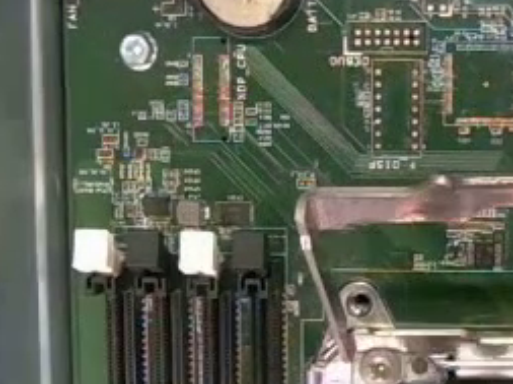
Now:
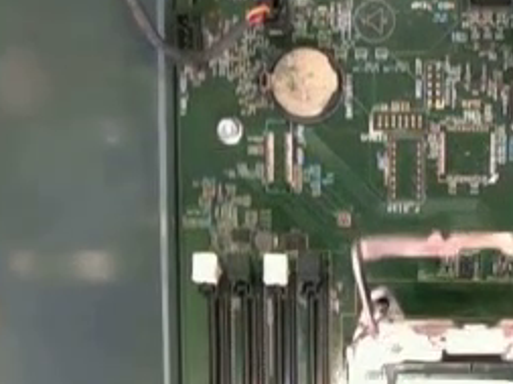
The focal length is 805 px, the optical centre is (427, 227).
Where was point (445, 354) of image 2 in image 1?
[453, 379]
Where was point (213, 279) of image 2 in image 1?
[108, 267]
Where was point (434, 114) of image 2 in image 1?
[438, 27]
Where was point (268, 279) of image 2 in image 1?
[188, 267]
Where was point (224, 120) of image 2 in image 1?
[130, 37]
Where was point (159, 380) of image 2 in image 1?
out of view
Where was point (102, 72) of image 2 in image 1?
out of view
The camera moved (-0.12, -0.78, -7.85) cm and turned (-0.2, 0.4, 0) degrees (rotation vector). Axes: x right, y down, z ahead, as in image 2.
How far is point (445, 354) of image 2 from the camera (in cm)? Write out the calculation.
Match in image 1: (453, 379)
Lens distortion: small
Corrected for the turn = (453, 379) rotated by (0.2, -0.4, 0) degrees = (447, 376)
Shift in y = 376 - 354 = 22 px
Pixels from centre = 376 - 227 = 149 px
Depth = (focal length * move down - pixels from centre * move ahead) / shift = (805 * (-0.78) - 149 * (-7.85)) / 22 = (-627.9 - (-1169.65)) / 22 = 541.75 / 22 = 24.6 cm
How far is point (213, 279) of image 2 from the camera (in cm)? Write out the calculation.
Match in image 1: (108, 267)
Lens distortion: small
Corrected for the turn = (108, 267) rotated by (0.2, -0.4, 0) degrees = (102, 264)
Shift in x = 102 - 213 = -111 px
Pixels from centre = 102 - 427 = -325 px
Depth = (focal length * move right - pixels from centre * move ahead) / shift = (805 * (-0.12) - (-325) * (-7.85)) / (-111) = (-96.6 - 2551.25) / (-111) = -2647.85 / (-111) = 23.9 cm
